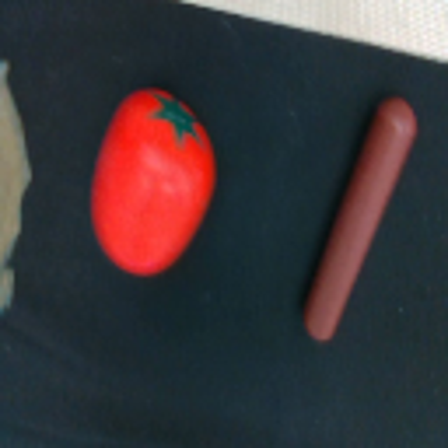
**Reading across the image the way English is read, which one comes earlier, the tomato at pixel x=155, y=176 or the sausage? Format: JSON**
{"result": "the tomato"}

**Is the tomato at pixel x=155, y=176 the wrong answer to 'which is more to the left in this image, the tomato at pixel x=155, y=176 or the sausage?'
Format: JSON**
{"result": "no"}

